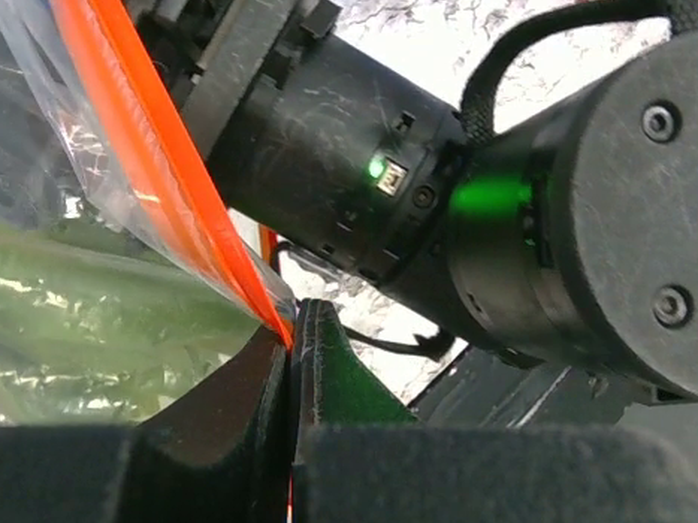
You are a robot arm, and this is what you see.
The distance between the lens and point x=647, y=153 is 94 millimeters.
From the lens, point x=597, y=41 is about 476 millimeters away.
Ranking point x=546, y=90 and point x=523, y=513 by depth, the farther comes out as point x=546, y=90.
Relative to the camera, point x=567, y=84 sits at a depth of 456 millimeters.
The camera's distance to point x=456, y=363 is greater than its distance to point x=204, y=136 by 247 millimeters.
